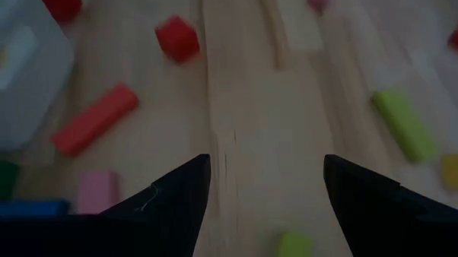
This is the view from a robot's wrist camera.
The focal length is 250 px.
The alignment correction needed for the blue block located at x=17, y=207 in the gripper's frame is 17.9 cm left and 6.8 cm down.
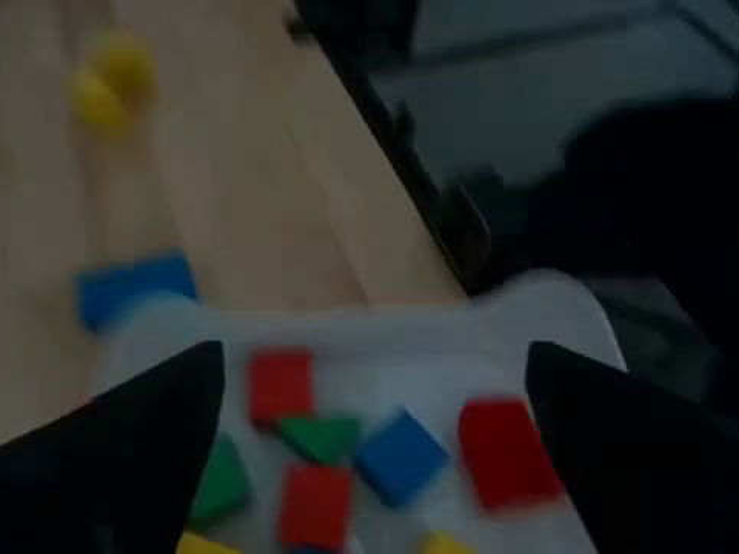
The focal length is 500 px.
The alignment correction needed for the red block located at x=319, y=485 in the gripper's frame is 1.7 cm left and 9.2 cm down.
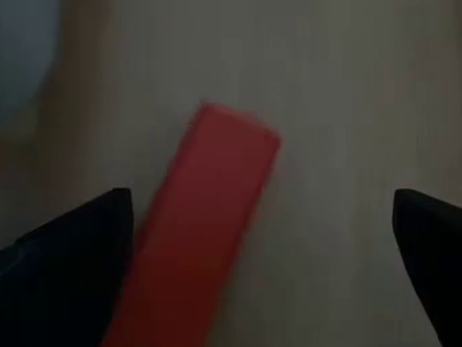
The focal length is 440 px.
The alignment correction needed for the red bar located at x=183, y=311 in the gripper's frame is 2.0 cm left and 2.1 cm down.
